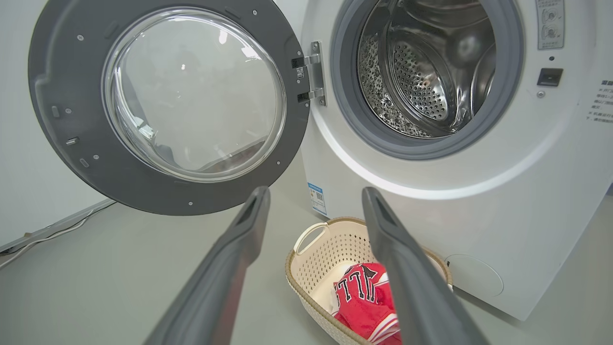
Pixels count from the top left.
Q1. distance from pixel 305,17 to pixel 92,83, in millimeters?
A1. About 423 mm apart.

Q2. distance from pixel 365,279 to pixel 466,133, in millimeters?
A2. About 325 mm apart.

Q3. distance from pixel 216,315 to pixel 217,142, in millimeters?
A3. About 445 mm apart.

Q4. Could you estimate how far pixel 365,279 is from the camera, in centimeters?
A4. 47.7 cm, roughly.

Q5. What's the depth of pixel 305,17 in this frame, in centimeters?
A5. 50.7 cm from the camera.

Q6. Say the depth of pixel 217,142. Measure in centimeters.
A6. Somewhere near 45.9 cm.

